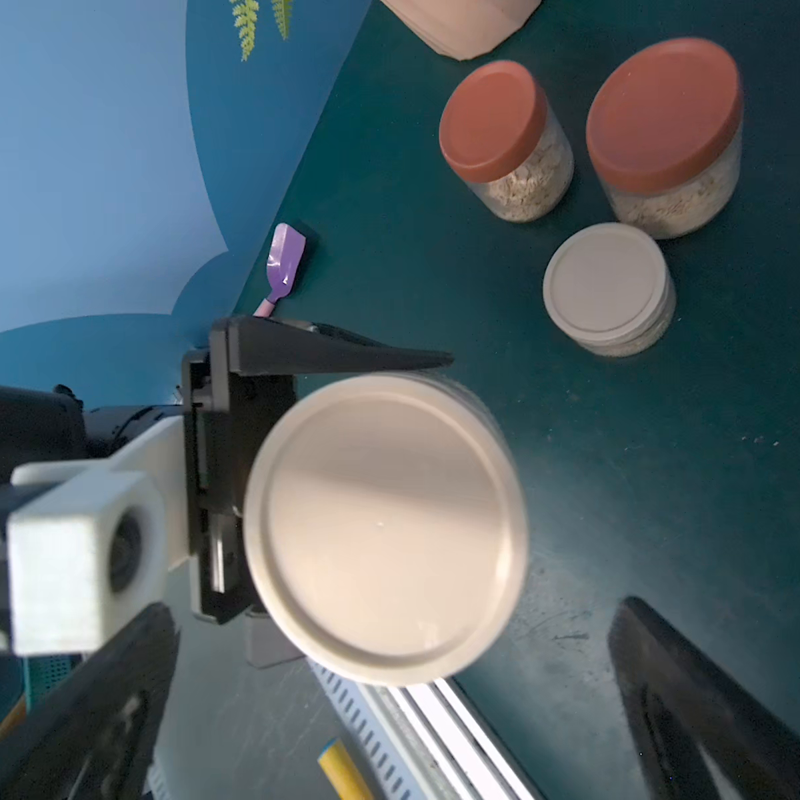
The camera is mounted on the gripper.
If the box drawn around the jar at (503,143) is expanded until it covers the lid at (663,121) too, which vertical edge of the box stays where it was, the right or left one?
Left

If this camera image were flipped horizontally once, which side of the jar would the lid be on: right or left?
Left

